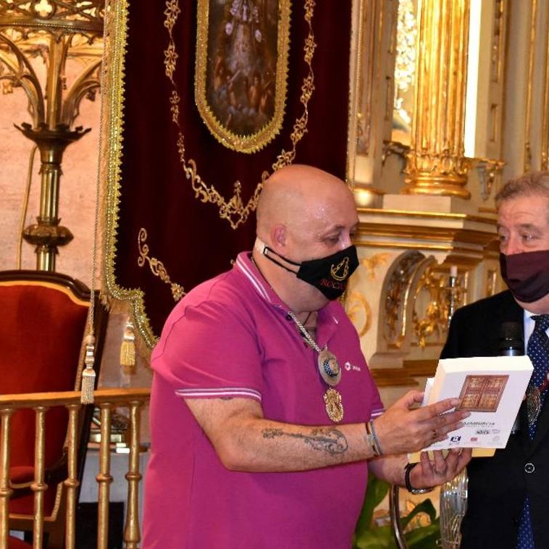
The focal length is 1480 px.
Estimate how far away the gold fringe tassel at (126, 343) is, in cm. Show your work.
Opposite edges: (128, 318), (128, 368)
Actual size ~ 12.7 cm
Size in pixels = 368 - 318 = 50 px
Distance = focal length * actual size / size in pixels = 1480 * 12.7 / 50 = 375.9 cm
